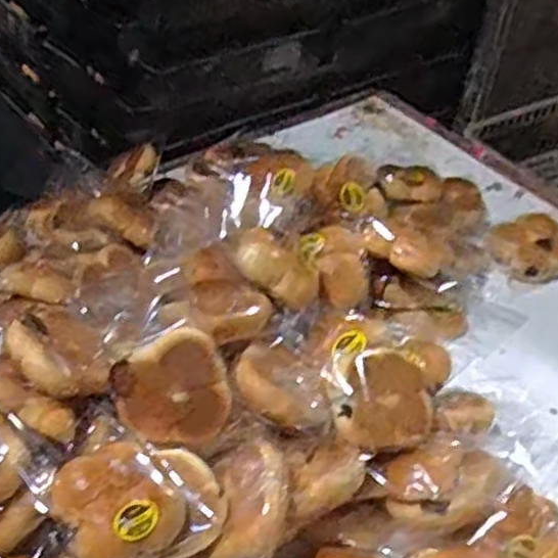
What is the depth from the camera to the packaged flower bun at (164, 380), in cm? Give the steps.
Edge pixels: (171, 326), (171, 446)
Physical size across the view ~ 11.9 cm
Size in pixels = 446 - 326 = 120 px
Focal length ~ 750 px
Distance from the camera = focal length * physical size / size in pixels = 750 * 11.9 / 120 = 74.4 cm
